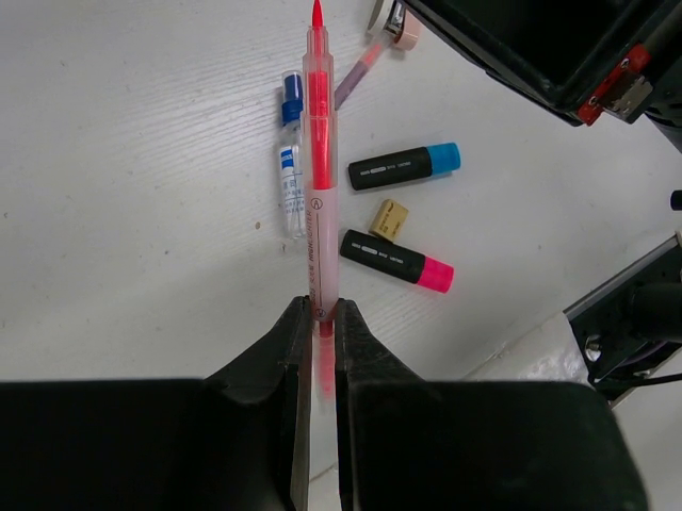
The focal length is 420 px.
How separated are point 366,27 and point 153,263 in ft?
0.883

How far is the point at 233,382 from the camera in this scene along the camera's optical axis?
75 mm

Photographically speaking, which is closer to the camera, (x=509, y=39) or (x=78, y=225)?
(x=509, y=39)

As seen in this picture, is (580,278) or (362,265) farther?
(580,278)

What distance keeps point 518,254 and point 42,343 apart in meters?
0.408

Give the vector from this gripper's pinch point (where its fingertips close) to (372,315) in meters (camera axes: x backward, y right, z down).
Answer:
(-0.212, 0.030, 0.031)

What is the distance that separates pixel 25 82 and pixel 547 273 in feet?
1.542

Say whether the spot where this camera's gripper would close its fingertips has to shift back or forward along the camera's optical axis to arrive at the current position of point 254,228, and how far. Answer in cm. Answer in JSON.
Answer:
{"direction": "forward", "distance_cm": 17.9}

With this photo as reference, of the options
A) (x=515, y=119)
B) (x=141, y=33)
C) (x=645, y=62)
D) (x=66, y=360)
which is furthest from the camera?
(x=515, y=119)

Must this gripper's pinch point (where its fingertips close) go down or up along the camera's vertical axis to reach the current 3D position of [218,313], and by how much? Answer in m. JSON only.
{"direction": "down", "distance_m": 0.024}

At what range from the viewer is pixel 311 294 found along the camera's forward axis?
0.141 metres

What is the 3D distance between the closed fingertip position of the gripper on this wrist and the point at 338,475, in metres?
0.086

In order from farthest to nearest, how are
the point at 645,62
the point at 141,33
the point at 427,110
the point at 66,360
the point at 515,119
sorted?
the point at 515,119
the point at 427,110
the point at 141,33
the point at 66,360
the point at 645,62

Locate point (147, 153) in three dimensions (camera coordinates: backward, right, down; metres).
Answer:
(-0.304, -0.144, -0.079)

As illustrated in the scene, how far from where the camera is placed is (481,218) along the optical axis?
402 mm

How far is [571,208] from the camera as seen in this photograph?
442 millimetres

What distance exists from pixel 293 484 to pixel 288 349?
2.8cm

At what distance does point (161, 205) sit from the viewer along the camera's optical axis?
1.004 ft

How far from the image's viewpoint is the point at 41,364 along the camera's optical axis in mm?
278

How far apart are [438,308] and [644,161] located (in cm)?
32.5

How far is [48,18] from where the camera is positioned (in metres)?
0.284

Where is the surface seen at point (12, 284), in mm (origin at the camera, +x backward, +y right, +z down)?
(-274, -220, 15)

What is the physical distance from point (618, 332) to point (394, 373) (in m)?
0.473

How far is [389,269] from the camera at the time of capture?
354 millimetres

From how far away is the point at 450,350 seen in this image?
387 millimetres

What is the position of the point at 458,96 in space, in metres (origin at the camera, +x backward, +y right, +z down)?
(-0.397, 0.110, -0.158)
